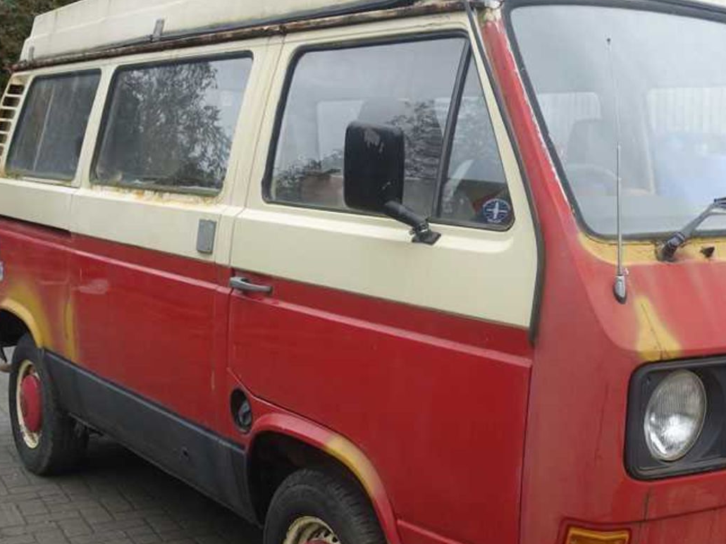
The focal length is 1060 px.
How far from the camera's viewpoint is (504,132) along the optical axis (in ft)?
9.19

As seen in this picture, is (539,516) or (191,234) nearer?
(539,516)

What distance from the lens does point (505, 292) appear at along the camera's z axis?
2.67m

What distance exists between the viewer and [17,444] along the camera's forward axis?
6.29m

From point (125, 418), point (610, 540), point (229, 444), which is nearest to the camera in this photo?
point (610, 540)

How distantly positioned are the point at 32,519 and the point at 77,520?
8.6 inches

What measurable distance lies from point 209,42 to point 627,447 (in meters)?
2.56

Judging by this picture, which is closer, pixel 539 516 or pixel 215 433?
pixel 539 516

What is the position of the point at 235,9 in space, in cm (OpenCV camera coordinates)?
(-47, -99, 410)

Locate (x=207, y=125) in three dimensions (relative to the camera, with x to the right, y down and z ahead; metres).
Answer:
(-0.59, -0.56, 4.21)

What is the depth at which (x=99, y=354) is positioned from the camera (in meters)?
4.96

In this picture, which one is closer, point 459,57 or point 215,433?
point 459,57

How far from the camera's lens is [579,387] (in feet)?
8.01

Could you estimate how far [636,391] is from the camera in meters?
2.39

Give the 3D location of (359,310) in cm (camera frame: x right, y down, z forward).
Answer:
(-1, 12, 318)

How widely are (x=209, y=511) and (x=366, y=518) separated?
238cm

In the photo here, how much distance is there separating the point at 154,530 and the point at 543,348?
3180mm

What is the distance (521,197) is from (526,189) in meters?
0.03

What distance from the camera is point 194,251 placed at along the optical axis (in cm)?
403

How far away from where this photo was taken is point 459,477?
277cm

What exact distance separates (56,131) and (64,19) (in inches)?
26.3

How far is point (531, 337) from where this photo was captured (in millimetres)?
2584

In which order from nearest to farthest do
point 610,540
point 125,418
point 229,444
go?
point 610,540 < point 229,444 < point 125,418
